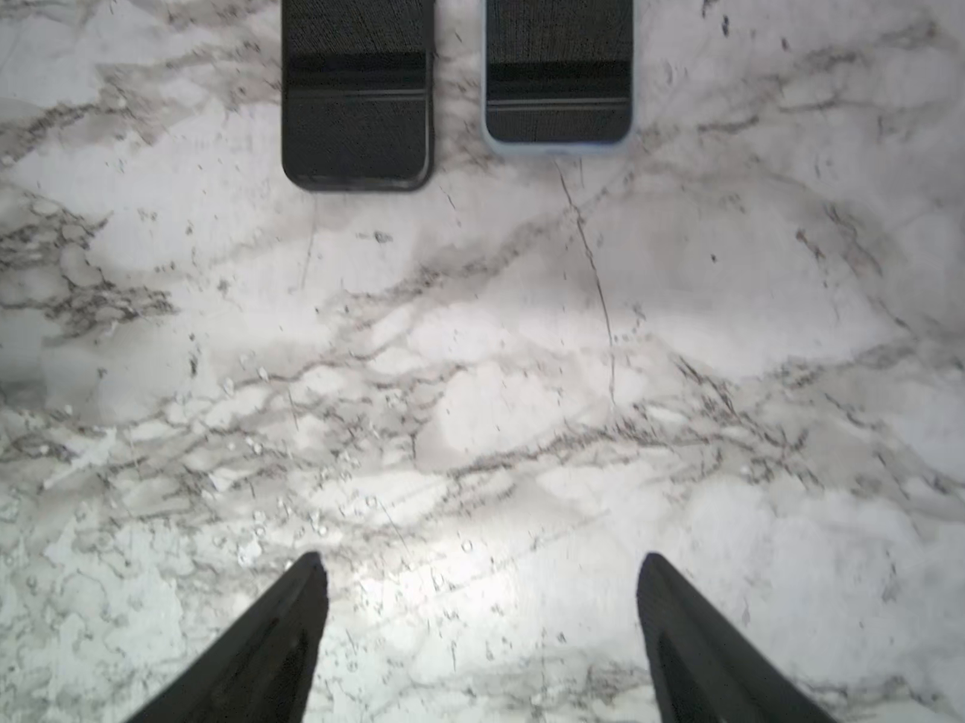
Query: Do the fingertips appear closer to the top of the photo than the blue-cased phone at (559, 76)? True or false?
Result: False.
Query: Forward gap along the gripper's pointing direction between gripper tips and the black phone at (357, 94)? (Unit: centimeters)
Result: 16.4 cm.
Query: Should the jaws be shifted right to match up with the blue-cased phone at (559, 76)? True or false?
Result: True.
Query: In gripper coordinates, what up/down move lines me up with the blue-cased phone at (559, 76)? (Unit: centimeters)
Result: Up 10.9 cm.
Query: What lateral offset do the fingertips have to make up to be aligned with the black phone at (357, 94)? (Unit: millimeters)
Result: Left 58 mm.
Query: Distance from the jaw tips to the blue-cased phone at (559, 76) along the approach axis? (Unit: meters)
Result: 0.163 m.
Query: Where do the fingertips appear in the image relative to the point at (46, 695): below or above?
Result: Above.
